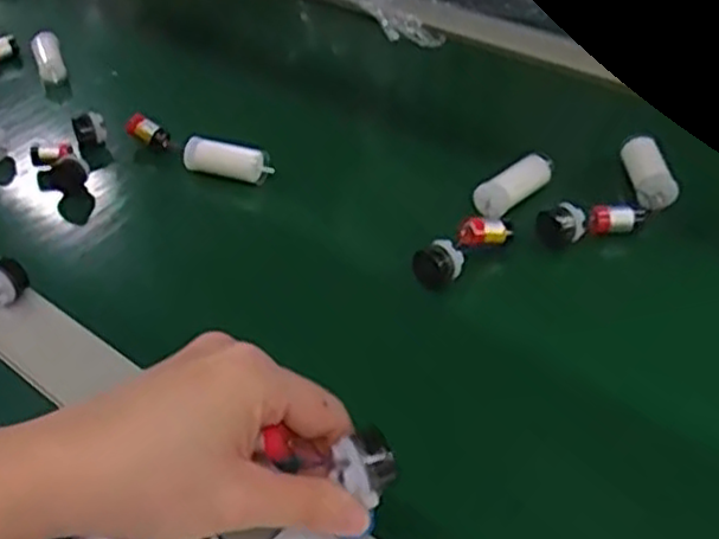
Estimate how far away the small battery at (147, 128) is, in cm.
55.0
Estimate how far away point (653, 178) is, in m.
0.475
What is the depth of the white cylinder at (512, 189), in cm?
48.2
